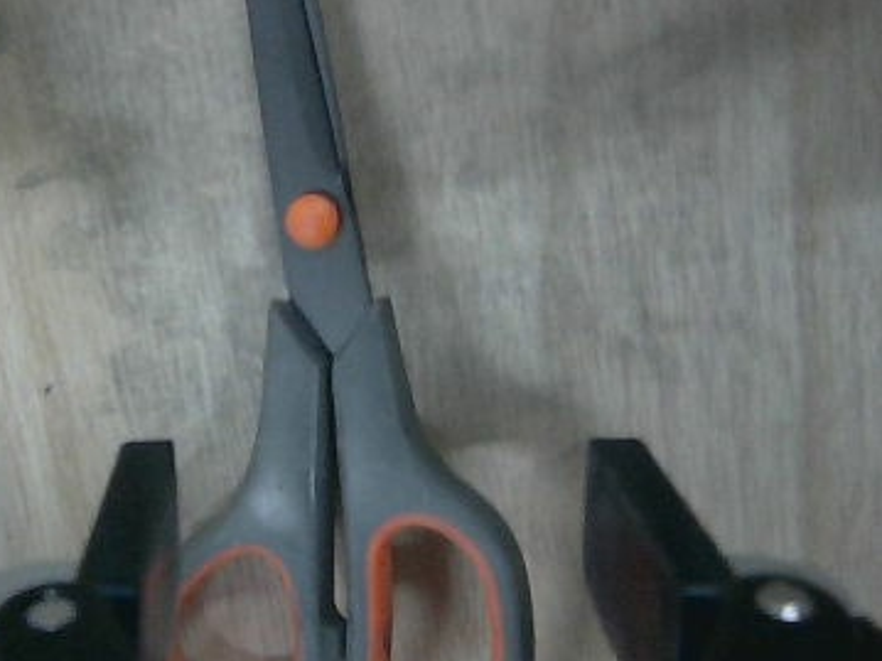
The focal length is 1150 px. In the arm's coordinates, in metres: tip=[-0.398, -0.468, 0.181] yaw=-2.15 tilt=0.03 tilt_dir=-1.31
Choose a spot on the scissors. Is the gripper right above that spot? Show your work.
Scissors: at (310, 222)
Spot straight below the gripper: (365, 370)
Gap right in the picture ≈ -0.009 m
Gap up in the picture ≈ 0.027 m
Picture right, in the arm's axes = (cos(yaw), sin(yaw)) = (cos(-2.15), sin(-2.15)) = (-0.547, -0.837)
Picture up, in the arm's axes = (-sin(yaw), cos(yaw)) = (0.837, -0.547)
Move = gap right × picture right + gap up × picture up = -0.009 × (-0.547, -0.837) + 0.027 × (0.837, -0.547) = (0.028, -0.007) m
Target = tip + move = (-0.398, -0.468) + (0.028, -0.007) = (-0.370, -0.475) m
Length of the move = √(0.028² + (-0.007)²) = 0.029 m
Lined up (within 0.02 m)? 0.029 ≥ 0.02, so no
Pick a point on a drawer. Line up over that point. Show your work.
Drawer: at (723, 62)
Spot straight below the gripper: (365, 370)
Gap right in the picture ≈ 0.066 m
Gap up in the picture ≈ 0.054 m
Picture right, in the arm's axes = (cos(yaw), sin(yaw)) = (cos(-2.15), sin(-2.15)) = (-0.547, -0.837)
Picture up, in the arm's axes = (-sin(yaw), cos(yaw)) = (0.837, -0.547)
Move = gap right × picture right + gap up × picture up = 0.066 × (-0.547, -0.837) + 0.054 × (0.837, -0.547) = (0.009, -0.085) m
Target = tip + move = (-0.398, -0.468) + (0.009, -0.085) = (-0.389, -0.553) m
Length of the move = √(0.009² + (-0.085)²) = 0.085 m
Lined up to begin with (within 0.02 m)? 0.085 ≥ 0.02, so no
